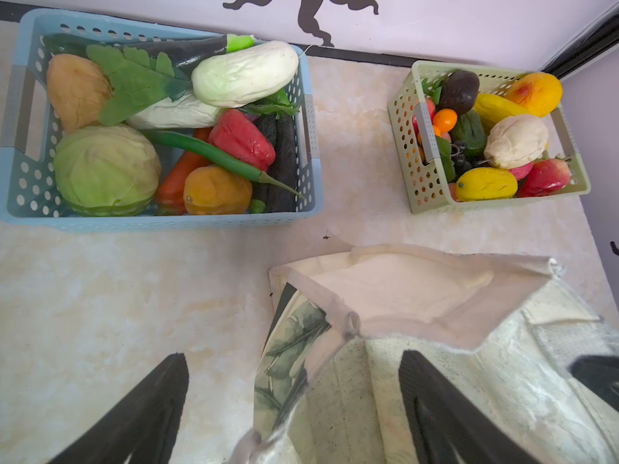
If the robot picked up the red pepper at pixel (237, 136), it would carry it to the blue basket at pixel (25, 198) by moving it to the left in the frame.
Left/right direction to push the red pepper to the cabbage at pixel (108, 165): left.
